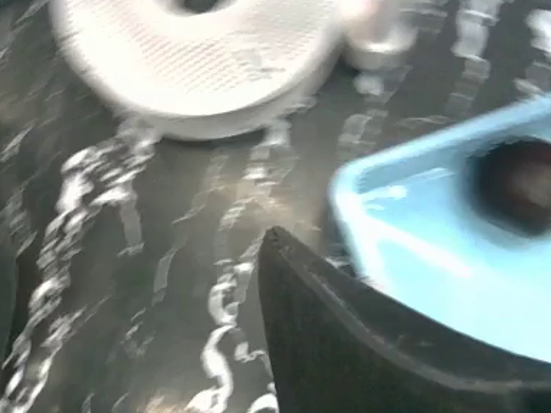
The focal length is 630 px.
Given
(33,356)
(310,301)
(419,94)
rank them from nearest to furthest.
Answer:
1. (310,301)
2. (33,356)
3. (419,94)

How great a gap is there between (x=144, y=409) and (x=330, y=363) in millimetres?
379

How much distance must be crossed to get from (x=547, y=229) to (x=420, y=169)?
81 millimetres

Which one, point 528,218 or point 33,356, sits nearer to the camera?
point 528,218

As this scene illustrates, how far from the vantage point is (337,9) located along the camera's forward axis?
0.415 metres

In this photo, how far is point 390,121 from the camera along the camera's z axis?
1.555 feet

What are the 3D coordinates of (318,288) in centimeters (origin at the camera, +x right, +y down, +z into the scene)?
(0.6, 1.3, 10.7)

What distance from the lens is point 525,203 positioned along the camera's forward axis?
410mm

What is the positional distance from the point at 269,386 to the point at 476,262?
0.162 m

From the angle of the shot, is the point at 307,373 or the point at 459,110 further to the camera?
the point at 459,110

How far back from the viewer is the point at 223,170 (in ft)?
1.535

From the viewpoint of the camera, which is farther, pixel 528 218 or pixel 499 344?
pixel 499 344

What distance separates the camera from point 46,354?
0.447 metres

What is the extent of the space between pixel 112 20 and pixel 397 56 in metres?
0.211

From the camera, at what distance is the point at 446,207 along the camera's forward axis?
0.462m

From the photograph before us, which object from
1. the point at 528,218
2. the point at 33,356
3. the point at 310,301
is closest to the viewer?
the point at 310,301

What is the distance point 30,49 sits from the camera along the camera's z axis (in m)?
0.479

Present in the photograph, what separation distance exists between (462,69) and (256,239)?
0.631 feet

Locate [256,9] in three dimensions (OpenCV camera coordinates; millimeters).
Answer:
(-13, -132, 416)

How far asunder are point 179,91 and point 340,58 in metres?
0.137

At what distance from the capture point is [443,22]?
48.4 cm

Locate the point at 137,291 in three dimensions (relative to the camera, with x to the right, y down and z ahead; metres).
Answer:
(-0.102, 0.063, 0.454)

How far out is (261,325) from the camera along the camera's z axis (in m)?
0.453
